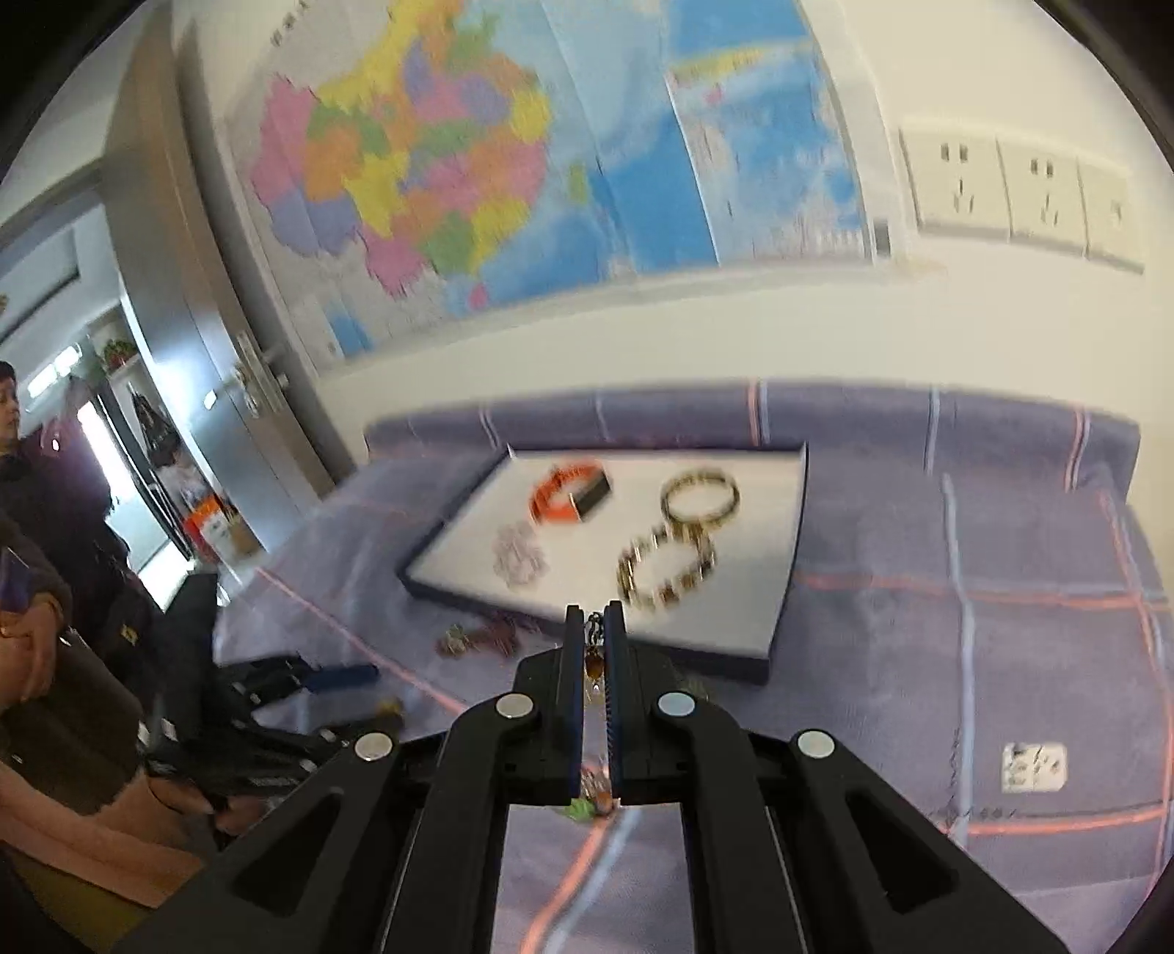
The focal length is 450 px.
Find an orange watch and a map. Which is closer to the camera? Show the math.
Orange watch: at (552, 505), depth ~ 40.1 cm
Map: at (434, 160), depth ~ 36.3 cm
Depths: 36.3 < 40.1
Closer to the camera: map
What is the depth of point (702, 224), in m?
0.318
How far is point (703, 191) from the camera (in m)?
0.297
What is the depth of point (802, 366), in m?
0.358
